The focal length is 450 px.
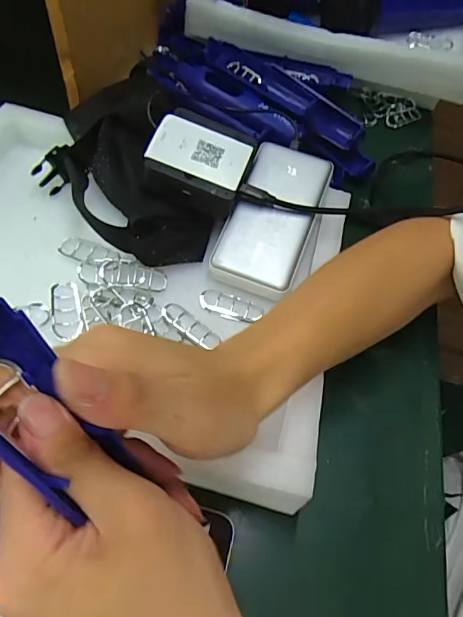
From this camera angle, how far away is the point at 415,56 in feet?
1.704

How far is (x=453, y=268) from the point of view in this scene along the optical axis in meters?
0.343

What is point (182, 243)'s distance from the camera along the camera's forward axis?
373mm

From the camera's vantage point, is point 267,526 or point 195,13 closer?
point 267,526

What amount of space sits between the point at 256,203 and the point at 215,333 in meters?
0.120

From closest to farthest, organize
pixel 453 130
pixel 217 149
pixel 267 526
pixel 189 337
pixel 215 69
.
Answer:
pixel 267 526 < pixel 189 337 < pixel 217 149 < pixel 215 69 < pixel 453 130

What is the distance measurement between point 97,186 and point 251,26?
0.320 m

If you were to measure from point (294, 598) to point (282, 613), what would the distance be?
1.1 centimetres

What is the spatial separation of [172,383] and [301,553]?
19.1cm

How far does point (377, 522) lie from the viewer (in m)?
0.313

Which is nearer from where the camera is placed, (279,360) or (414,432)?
(279,360)

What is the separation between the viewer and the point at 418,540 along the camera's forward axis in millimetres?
308

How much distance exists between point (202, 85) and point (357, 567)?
1.623 feet

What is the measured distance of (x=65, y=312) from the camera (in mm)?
341

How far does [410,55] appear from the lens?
0.529 metres

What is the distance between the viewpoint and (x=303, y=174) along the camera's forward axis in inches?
15.87

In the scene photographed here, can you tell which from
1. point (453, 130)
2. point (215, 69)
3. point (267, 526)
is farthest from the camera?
point (453, 130)

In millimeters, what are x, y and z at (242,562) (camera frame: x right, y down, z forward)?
(7, 165, 293)

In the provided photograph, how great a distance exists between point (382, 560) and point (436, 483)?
68mm

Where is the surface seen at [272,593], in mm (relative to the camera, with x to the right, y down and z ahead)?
(26, 181, 287)

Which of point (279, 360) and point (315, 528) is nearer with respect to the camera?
point (279, 360)

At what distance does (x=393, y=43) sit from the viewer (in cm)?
53.7

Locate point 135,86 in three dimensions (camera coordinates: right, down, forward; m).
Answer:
(-0.106, -0.246, 0.496)
